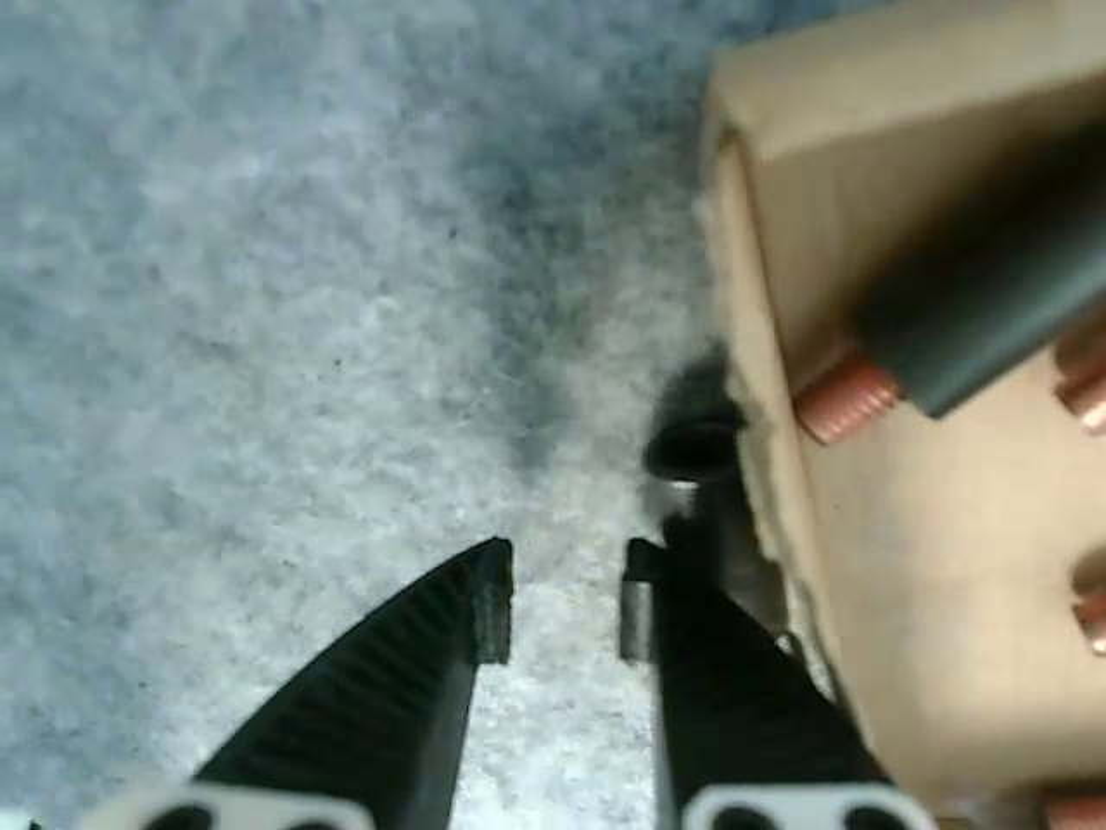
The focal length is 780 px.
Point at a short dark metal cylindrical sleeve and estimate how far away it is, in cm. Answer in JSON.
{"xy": [970, 303], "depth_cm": 9.0}
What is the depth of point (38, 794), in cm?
19.3
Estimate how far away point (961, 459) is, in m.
0.12
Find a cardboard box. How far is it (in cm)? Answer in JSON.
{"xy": [930, 540], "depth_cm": 12.5}
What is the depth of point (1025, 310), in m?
0.09
